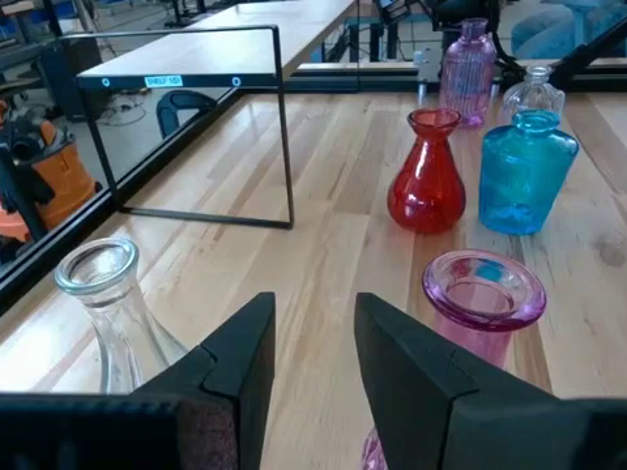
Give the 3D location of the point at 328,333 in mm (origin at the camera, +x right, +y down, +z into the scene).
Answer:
(10, 71, 305)

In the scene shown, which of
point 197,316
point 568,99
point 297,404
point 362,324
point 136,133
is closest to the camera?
point 362,324

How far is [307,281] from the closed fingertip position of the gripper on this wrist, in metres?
0.241

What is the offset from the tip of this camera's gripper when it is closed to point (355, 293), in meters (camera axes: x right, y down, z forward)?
(0.031, 0.026, 0.228)

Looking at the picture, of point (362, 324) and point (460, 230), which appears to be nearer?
point (362, 324)

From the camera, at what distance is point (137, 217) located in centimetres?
44.4

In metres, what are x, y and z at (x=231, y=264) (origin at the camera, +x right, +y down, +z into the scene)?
(-0.074, 0.026, 0.374)

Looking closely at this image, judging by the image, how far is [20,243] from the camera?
1743 millimetres

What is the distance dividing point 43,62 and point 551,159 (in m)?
3.924

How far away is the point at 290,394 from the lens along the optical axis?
265 millimetres

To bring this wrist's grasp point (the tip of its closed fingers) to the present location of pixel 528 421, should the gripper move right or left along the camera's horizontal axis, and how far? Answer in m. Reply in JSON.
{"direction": "right", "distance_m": 0.021}

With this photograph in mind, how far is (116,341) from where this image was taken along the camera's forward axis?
182 mm

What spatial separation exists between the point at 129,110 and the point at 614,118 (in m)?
3.504

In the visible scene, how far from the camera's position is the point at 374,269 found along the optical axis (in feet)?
1.177

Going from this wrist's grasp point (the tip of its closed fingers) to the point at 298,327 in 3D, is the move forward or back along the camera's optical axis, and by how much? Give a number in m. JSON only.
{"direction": "forward", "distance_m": 0.201}

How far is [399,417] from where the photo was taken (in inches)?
3.12

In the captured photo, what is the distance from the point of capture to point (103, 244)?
18.4cm

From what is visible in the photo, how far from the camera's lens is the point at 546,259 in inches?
14.13

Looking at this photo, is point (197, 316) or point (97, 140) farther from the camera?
point (97, 140)

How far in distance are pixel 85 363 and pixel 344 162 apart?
1.173ft

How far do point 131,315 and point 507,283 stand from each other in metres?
0.149

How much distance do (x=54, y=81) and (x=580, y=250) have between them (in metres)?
3.917

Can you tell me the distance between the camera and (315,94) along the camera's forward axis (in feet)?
2.424

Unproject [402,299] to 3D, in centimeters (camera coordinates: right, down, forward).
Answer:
(6.7, 4.9, 32.9)

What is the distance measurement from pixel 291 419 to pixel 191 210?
0.886ft

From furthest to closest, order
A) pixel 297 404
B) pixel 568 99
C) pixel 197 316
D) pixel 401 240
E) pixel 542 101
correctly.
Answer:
pixel 568 99, pixel 542 101, pixel 401 240, pixel 197 316, pixel 297 404

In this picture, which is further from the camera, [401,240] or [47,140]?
[47,140]
